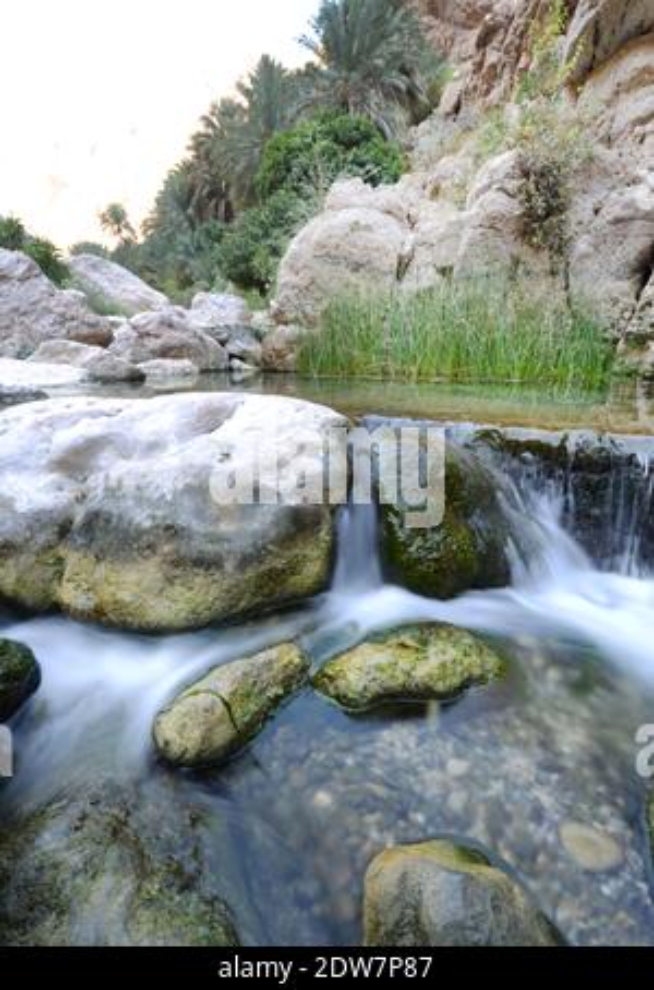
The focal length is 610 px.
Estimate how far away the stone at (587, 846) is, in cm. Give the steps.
Edge pixels: (560, 835), (623, 856)
Real size ≈ 15.9 cm
Apparent size = √((623 - 560)² + (856 - 835)²) = 66 px
Distance from the camera = focal length · real size / apparent size = 610 · 15.9 / 66 = 147.0 cm
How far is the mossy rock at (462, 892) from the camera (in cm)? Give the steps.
Edge pixels: (362, 935), (561, 935)
Real size ≈ 40.0 cm
Apparent size = 561 - 362 = 199 px
Distance from the camera = focal length · real size / apparent size = 610 · 40.0 / 199 = 122.6 cm
